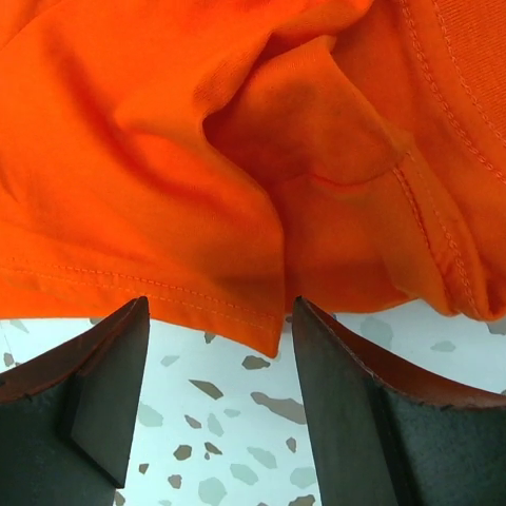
1. Looking at this photo, what's the depth of the orange cloth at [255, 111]?
It's about 13 centimeters away.
2. Determine the left-right offset of the orange cloth from the fingertips.
It's 1 centimeter right.
